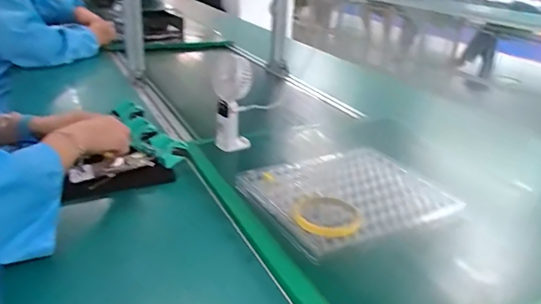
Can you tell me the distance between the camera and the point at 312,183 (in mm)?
780

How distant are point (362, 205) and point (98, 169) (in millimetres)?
474

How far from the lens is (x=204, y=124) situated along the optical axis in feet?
4.362

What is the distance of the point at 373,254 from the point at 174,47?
202.1cm

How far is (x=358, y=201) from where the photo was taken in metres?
0.706

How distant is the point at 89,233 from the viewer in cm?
76.0

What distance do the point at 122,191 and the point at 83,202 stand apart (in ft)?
0.229

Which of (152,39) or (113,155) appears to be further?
(152,39)

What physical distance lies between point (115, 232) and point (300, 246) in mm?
332

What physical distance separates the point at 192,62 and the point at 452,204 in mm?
1929

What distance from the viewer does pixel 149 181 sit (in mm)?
824

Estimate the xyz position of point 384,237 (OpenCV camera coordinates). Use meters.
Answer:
(0.155, 0.117, 0.636)

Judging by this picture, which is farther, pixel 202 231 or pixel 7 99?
pixel 7 99

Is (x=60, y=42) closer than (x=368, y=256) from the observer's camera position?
No

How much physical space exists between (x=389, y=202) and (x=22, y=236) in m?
0.517

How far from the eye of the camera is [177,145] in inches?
34.02

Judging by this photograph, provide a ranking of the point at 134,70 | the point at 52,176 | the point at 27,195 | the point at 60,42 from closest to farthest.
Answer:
the point at 27,195
the point at 52,176
the point at 134,70
the point at 60,42

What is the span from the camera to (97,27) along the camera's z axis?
84.76 inches

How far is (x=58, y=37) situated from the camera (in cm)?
214.1

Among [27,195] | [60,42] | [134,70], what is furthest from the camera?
[60,42]

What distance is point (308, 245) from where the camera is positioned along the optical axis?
2.041ft

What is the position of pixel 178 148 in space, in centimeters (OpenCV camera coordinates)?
(-17.0, -0.7, 86.4)

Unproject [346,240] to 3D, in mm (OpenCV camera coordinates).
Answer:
(100, 117, 615)
